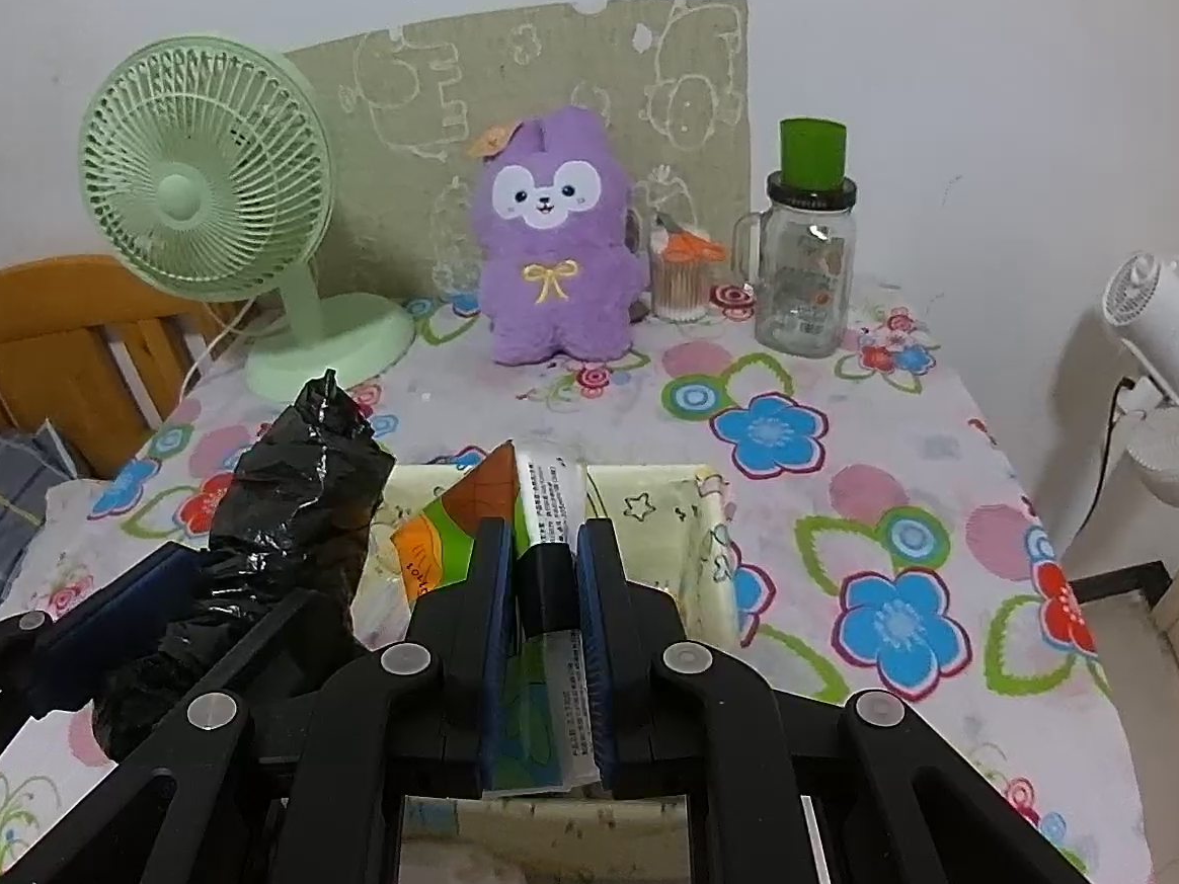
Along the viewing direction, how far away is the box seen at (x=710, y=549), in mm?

225 millimetres

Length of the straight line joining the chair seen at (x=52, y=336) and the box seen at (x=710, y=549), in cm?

97.4 centimetres

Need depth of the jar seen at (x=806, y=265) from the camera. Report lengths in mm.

446 millimetres

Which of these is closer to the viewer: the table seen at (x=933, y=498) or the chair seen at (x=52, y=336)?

The table

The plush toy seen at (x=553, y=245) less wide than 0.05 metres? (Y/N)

N

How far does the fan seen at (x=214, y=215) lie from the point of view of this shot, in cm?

38.9 centimetres

